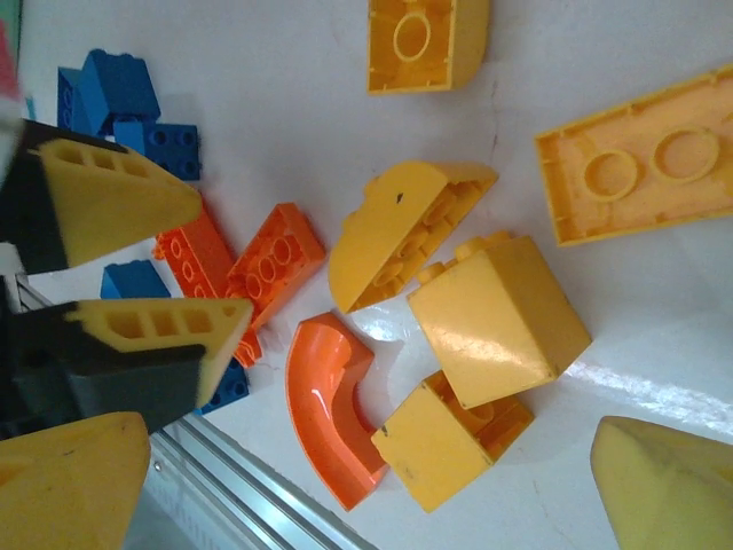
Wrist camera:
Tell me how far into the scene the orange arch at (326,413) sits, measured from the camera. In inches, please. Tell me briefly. It's 8.0 inches away.
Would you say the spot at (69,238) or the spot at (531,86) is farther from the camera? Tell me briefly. The spot at (69,238) is farther.
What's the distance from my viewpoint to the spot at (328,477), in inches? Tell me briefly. It's 8.2 inches away.
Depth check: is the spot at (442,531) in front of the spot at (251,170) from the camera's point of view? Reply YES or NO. YES
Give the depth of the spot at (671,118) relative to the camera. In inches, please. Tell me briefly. 4.1 inches or so.
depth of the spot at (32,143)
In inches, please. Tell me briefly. 6.3 inches or so.
